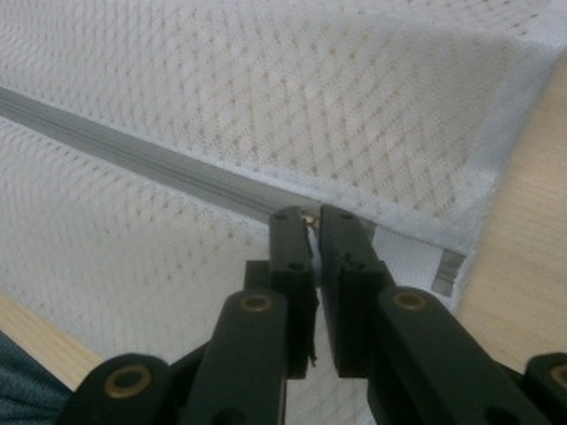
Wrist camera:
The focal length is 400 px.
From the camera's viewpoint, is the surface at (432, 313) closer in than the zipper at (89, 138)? yes
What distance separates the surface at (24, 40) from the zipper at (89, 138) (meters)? 0.083 m
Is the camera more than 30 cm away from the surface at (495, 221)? no
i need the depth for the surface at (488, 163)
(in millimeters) 124 mm
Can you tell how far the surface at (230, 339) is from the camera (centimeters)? 6.1 cm
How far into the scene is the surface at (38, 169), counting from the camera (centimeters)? 19.5 cm
